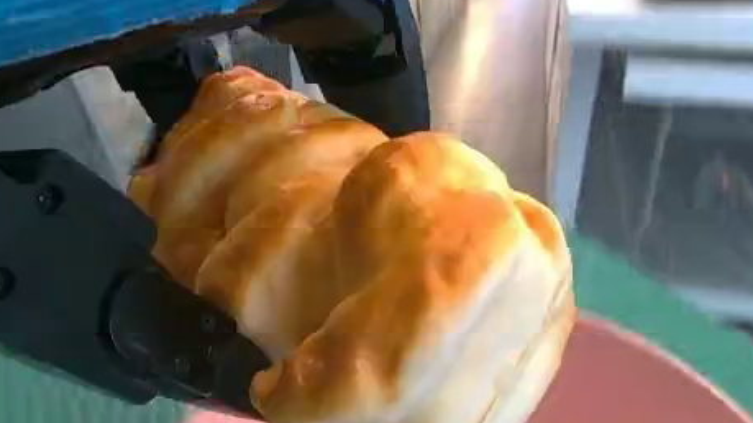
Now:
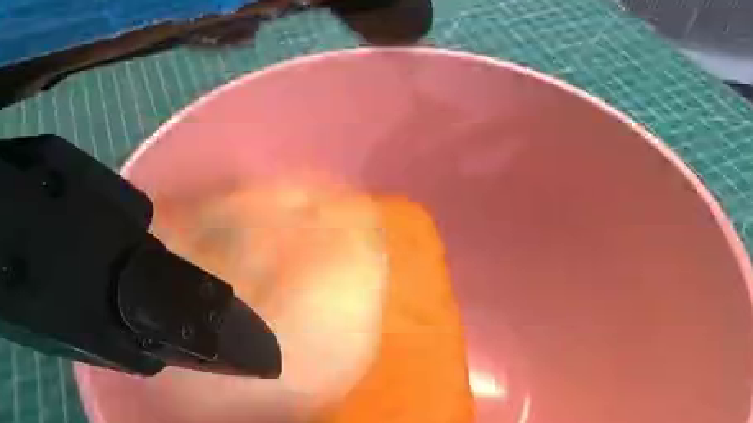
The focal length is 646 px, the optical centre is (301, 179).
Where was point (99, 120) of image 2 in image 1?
hidden
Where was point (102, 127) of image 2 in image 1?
hidden
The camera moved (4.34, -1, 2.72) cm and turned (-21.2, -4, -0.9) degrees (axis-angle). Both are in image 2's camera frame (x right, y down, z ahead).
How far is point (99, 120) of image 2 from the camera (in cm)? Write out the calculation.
Same point in image 1: hidden, so can't triangulate
Estimated depth ≈ 39.2 cm
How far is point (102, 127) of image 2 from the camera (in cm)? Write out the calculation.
Same point in image 1: hidden, so can't triangulate
Estimated depth ≈ 38.7 cm
